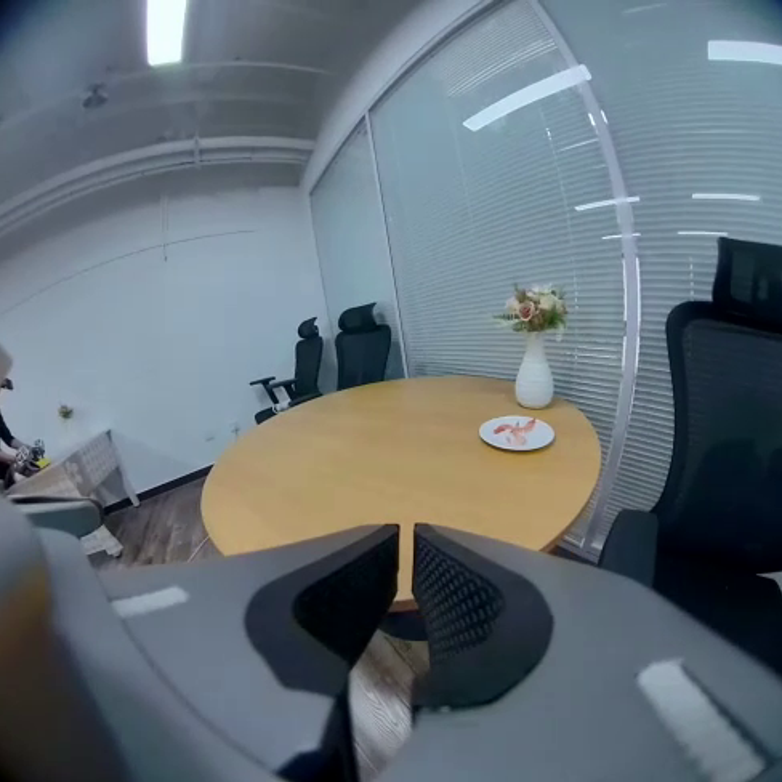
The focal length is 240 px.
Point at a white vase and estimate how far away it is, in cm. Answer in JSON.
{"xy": [534, 385], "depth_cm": 57.5}
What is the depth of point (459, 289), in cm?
97.5
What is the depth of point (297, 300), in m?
2.107
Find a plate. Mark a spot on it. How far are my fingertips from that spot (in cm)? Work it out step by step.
Where the fingertips would meet: at (391, 519), depth ≈ 10.7 cm
Plate: at (505, 431), depth ≈ 49.8 cm
Ahead = object depth − fingertip depth = 49.8 − 10.7 = 39.1 cm
Right of the fingertips ≈ 22.1 cm
Down from the fingertips ≈ 0.4 cm
Straight-line distance = √(ahead² + right² + down²) = √(39.1² + 22.1² + 0.4²) = 44.9 cm
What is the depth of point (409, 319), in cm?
129.1
